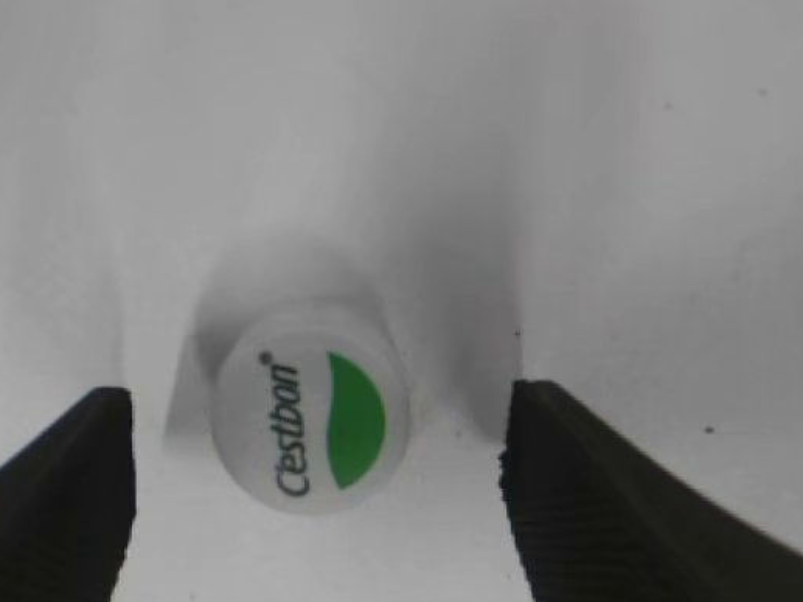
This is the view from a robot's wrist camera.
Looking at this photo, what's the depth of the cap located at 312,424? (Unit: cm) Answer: 10.9
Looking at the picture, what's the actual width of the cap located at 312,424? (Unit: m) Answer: 0.029
